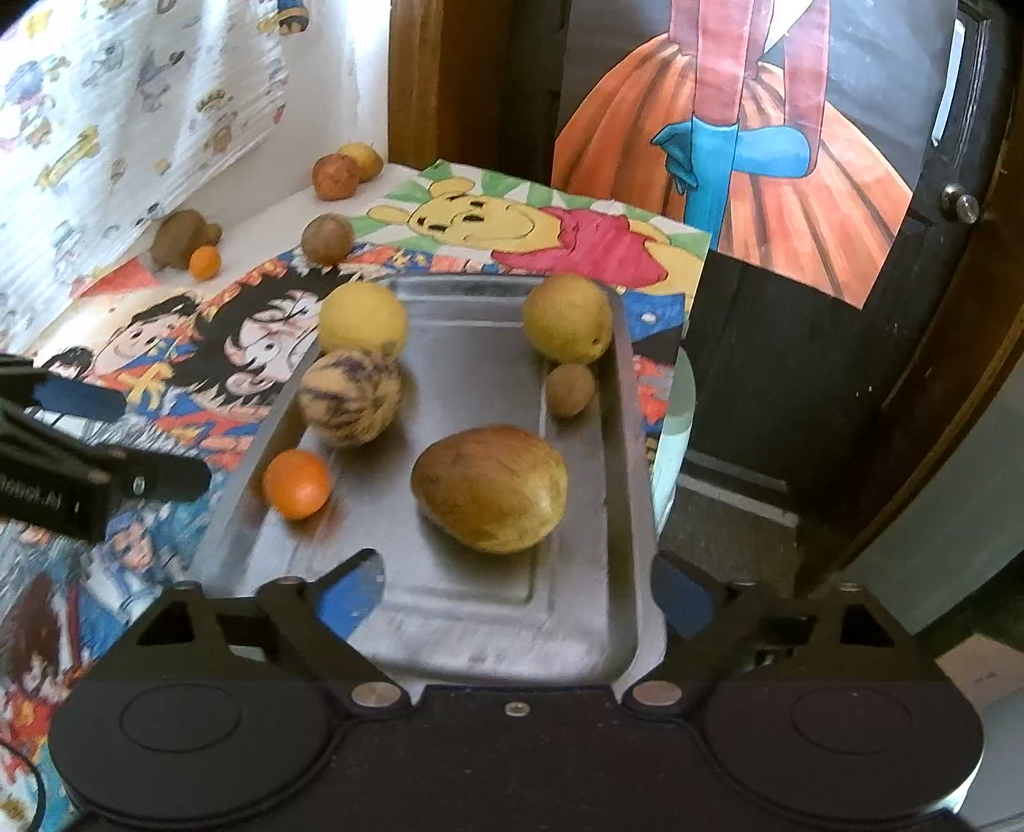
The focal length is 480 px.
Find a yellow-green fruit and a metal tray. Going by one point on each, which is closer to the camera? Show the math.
Yellow-green fruit: at (567, 316), depth ~ 25.5 cm
Metal tray: at (567, 610), depth ~ 18.5 cm
Depths: 18.5 < 25.5
Answer: metal tray
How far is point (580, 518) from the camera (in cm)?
21.7
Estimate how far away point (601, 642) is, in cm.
17.4
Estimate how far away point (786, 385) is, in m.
0.81
